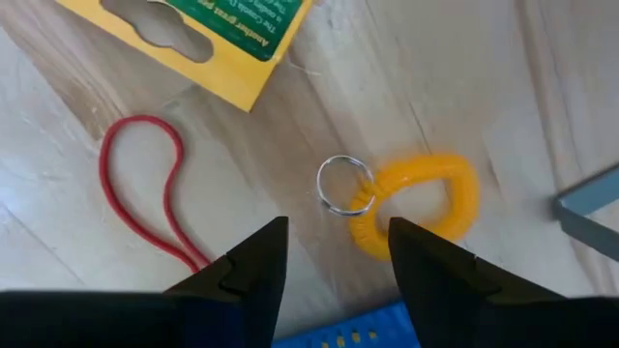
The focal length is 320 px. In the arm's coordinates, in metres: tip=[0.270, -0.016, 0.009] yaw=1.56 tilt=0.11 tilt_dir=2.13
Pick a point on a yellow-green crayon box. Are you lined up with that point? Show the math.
Yellow-green crayon box: at (193, 29)
Spot straight below the gripper: (330, 203)
Error right in the image ≈ -0.045 m
Error up in the image ≈ 0.064 m
Image right, in the arm's axes = (cos(yaw), sin(yaw)) = (cos(1.56), sin(1.56)) = (0.011, 1.000)
Image up, in the arm's axes = (-sin(yaw), cos(yaw)) = (-1.000, 0.011)
Move = error right × image right + error up × image up = -0.045 × (0.011, 1.000) + 0.064 × (-1.000, 0.011) = (-0.064, -0.044) m
New position = tip + move = (0.270, -0.016) + (-0.064, -0.044) = (0.206, -0.060) m
Distance to move = √((-0.064)² + (-0.044)²) = 0.078 m
Lined up (within 0.02 m)? 0.078 ≥ 0.02, so no
